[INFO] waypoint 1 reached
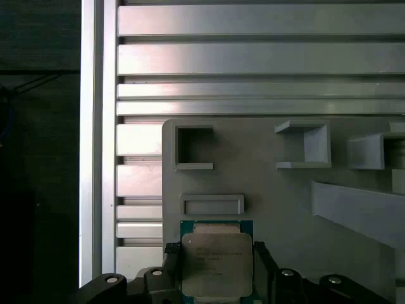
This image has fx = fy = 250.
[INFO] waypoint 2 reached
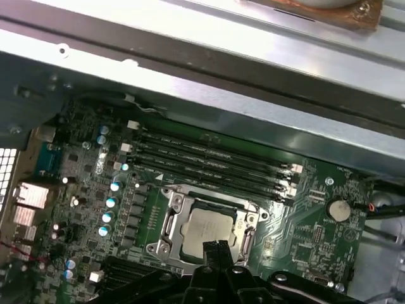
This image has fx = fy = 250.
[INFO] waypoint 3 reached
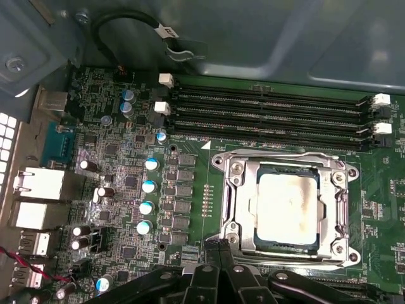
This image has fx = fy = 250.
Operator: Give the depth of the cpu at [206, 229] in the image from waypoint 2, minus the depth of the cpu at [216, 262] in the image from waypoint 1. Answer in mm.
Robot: 70 mm
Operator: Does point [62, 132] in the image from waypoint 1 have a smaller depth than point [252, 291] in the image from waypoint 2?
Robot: no
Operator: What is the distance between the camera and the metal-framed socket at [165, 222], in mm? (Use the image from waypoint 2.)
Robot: 225 mm
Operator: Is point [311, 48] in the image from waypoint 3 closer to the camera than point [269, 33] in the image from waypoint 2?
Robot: yes
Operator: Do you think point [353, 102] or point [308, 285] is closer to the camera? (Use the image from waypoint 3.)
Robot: point [308, 285]
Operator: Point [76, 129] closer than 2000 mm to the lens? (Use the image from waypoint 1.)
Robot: yes
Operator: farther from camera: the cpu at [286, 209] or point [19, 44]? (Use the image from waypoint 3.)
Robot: the cpu at [286, 209]
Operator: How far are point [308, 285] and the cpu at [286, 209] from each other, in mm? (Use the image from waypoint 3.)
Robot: 65 mm
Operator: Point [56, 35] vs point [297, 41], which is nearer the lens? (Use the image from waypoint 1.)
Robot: point [297, 41]
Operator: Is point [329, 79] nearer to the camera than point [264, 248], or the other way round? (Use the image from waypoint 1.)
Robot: point [264, 248]
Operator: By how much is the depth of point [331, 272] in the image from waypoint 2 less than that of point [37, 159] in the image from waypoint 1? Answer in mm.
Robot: 805 mm
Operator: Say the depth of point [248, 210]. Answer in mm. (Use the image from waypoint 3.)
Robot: 163 mm
